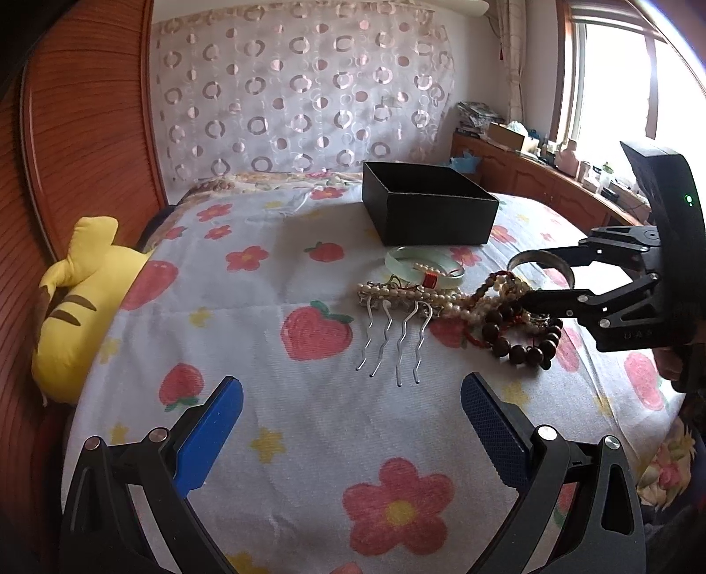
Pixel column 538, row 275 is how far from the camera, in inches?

9.6 in.

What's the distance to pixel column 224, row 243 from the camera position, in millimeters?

268 mm.

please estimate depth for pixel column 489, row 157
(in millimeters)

1585 mm.

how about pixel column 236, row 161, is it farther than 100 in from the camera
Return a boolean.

False

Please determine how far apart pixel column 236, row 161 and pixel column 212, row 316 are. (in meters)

2.031 m.

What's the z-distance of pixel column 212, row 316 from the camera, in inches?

7.4 in.

